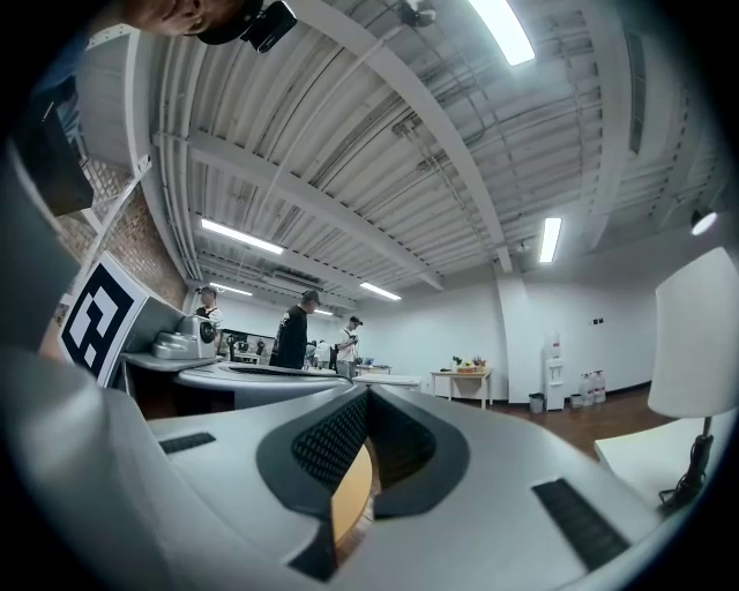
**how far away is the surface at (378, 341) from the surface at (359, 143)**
Approx. 416.0 centimeters.

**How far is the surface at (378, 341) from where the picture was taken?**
Approx. 450.9 centimeters.

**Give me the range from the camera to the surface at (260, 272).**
Approx. 351.8 centimeters.

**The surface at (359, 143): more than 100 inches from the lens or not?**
No.

